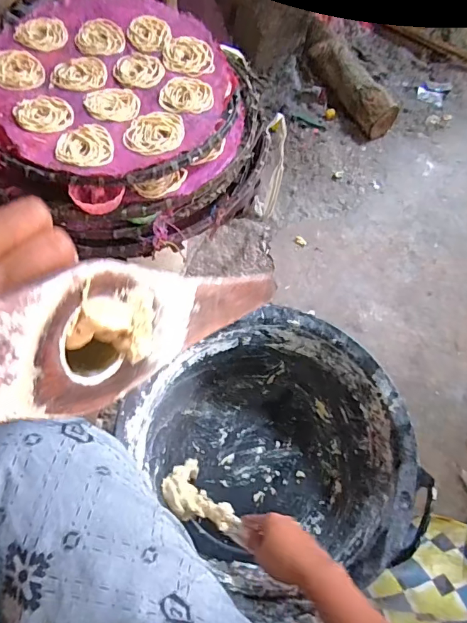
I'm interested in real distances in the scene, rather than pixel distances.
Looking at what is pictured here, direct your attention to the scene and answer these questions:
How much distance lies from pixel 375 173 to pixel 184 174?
730 mm

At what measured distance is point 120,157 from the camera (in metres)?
0.53

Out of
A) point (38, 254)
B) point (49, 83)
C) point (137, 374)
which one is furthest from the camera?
point (49, 83)

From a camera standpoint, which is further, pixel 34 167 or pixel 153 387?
pixel 153 387

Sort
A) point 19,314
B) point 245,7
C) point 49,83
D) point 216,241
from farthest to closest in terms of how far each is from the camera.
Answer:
point 245,7 → point 216,241 → point 49,83 → point 19,314

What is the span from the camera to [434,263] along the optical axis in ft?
3.22

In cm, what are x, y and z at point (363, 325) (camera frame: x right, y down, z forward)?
(26.6, 2.8, 89.3)

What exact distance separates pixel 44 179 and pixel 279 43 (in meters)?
1.02

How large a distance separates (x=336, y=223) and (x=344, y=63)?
501mm

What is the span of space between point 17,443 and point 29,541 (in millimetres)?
92

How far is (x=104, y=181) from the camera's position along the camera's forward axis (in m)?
0.51

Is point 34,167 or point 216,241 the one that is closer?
point 34,167

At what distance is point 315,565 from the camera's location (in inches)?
18.86

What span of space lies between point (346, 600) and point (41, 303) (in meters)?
0.44

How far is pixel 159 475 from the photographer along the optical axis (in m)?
0.68

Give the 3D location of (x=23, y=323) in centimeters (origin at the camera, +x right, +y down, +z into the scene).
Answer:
(-7.6, 0.4, 15.7)

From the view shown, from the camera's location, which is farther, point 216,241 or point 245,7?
point 245,7

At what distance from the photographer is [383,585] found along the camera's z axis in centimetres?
62.9

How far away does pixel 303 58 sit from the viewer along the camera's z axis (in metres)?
1.28

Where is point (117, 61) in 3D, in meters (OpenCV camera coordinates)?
(-0.165, -0.357, 0.620)

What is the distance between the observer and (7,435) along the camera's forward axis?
0.44 meters

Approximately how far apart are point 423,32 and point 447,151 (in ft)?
1.52

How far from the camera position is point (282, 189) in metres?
1.08
